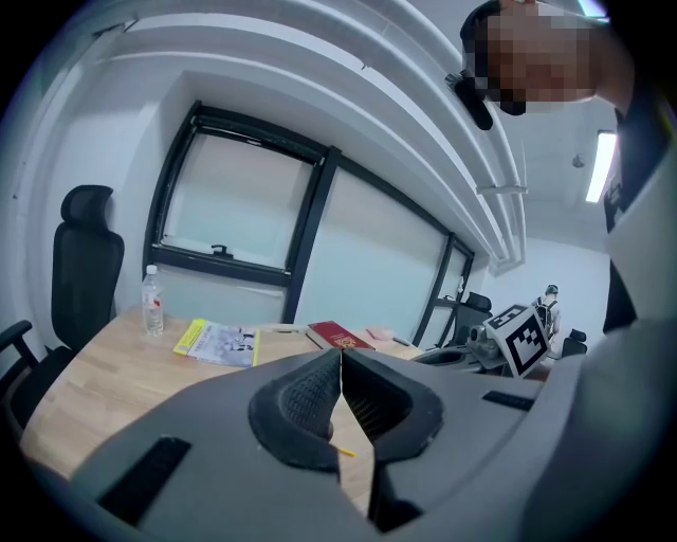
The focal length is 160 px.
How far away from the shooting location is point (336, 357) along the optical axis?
0.10m

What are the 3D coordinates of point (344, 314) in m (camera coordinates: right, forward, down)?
(0.040, 1.325, 0.383)

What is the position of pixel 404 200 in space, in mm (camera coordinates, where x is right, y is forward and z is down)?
(589, 1324, -632)

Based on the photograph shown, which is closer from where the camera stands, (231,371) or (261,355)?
(231,371)

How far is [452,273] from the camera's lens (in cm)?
209.1

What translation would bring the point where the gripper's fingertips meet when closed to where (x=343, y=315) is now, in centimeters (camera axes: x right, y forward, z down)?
(2.3, 121.2, 33.7)

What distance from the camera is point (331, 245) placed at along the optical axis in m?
1.14

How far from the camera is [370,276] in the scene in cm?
136.6

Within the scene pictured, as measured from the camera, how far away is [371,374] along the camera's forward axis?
0.08 m

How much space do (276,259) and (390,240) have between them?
3.199ft

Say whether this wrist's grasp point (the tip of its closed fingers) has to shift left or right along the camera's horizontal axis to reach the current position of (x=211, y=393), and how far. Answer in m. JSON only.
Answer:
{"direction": "left", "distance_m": 0.063}

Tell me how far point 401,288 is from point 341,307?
2.309 feet

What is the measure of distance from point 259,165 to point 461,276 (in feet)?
9.88

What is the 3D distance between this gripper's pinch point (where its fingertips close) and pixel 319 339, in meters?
0.59

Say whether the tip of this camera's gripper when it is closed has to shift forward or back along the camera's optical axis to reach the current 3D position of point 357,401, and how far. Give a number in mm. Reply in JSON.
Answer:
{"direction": "back", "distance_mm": 24}

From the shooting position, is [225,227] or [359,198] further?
[359,198]

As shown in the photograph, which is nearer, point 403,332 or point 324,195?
point 324,195

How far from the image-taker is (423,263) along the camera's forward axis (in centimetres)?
167.7

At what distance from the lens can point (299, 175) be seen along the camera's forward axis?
3.023ft

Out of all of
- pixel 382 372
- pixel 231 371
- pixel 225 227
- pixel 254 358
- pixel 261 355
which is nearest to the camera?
pixel 382 372

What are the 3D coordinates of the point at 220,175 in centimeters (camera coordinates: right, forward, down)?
(-68.3, 70.9, -54.5)

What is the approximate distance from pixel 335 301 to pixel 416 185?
1126 millimetres

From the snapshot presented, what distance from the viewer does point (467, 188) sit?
115.3 centimetres

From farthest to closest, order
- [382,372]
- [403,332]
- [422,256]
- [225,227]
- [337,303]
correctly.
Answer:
[403,332]
[422,256]
[337,303]
[225,227]
[382,372]

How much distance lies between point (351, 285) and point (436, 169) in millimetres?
1212

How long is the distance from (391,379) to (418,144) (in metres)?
1.36

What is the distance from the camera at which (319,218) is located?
37.95 inches
